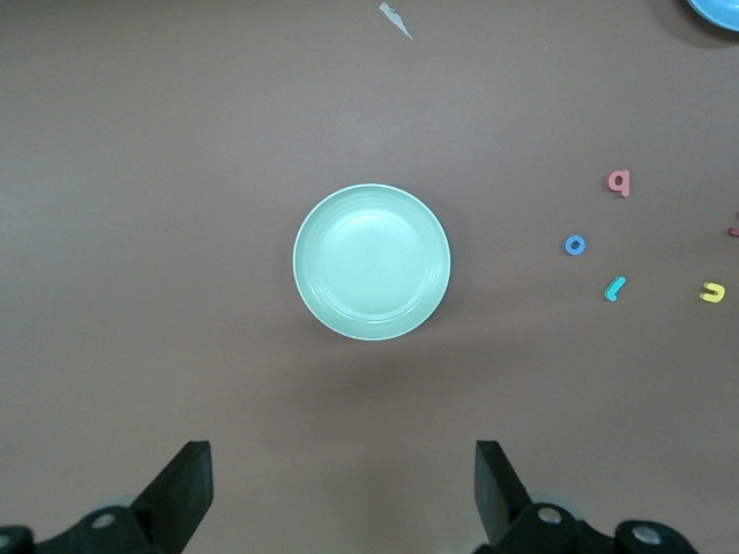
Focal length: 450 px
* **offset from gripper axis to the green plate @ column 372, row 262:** right by 0.009 metres and up by 0.051 metres
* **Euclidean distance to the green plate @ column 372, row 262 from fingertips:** 0.425 metres
